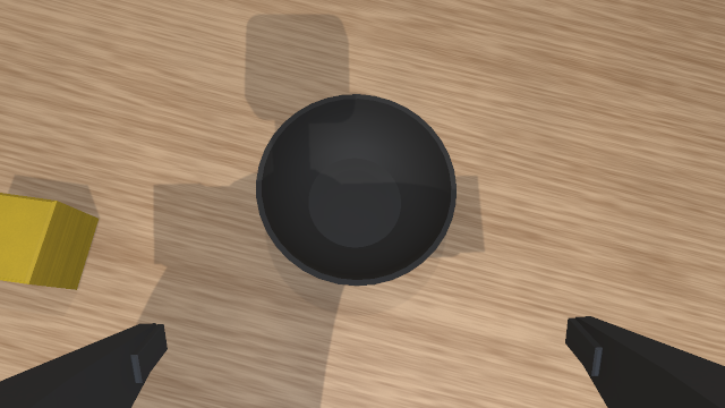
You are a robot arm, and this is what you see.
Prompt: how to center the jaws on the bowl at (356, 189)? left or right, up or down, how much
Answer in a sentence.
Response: Shift 0.5 cm left and 0.3 cm up.

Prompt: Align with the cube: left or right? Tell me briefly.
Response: left

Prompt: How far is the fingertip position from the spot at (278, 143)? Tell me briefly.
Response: 14.8 cm from the fingertips.

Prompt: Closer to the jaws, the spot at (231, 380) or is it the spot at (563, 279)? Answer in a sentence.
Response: Closest is the spot at (231, 380).

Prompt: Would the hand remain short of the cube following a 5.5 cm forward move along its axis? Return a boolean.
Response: true

